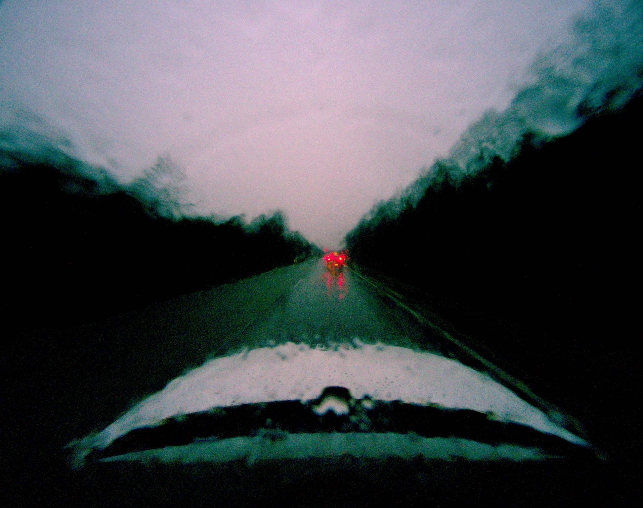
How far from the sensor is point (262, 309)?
6728 mm

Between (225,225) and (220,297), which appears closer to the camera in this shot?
(220,297)

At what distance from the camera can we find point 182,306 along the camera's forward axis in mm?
7277

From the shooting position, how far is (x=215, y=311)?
6.56 meters

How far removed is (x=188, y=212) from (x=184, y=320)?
17.2 meters

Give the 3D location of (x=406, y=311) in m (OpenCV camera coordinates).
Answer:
(2.18, 1.59, 6.54)

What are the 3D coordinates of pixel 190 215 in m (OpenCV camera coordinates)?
(-11.63, -3.13, 20.63)

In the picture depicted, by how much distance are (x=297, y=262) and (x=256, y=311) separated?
1593 inches

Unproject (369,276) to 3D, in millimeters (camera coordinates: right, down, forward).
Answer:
(3042, 1657, 16707)

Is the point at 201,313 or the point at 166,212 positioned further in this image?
the point at 166,212

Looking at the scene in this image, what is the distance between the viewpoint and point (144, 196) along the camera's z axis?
13441 mm

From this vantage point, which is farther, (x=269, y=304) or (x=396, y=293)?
(x=396, y=293)

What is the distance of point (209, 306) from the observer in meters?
7.18

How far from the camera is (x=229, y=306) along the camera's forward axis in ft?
24.3

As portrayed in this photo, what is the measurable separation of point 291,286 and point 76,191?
380 inches

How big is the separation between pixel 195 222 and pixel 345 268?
14.2 m

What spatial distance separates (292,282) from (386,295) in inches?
214

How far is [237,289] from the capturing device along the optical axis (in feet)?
34.8

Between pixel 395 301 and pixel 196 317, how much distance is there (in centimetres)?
569

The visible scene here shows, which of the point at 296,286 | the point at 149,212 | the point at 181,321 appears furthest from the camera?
the point at 149,212

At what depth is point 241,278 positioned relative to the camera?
51.6 ft

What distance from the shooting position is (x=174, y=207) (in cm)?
1903

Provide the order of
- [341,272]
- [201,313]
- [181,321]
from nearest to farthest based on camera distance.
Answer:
1. [181,321]
2. [201,313]
3. [341,272]
